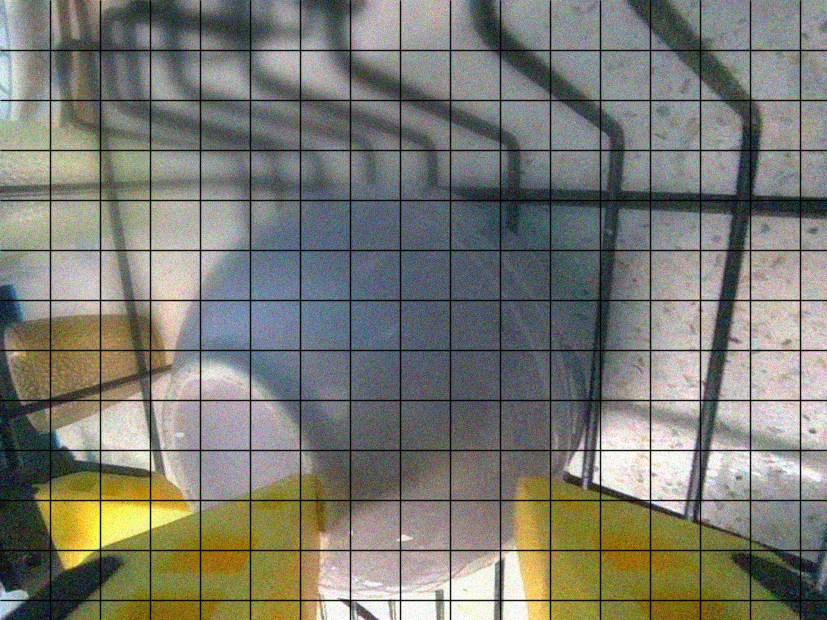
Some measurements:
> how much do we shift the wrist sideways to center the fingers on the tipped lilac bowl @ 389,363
left by 0.6 cm
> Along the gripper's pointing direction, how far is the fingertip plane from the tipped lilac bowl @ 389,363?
1.4 cm
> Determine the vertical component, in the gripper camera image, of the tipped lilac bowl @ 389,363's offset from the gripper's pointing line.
up by 2.1 cm
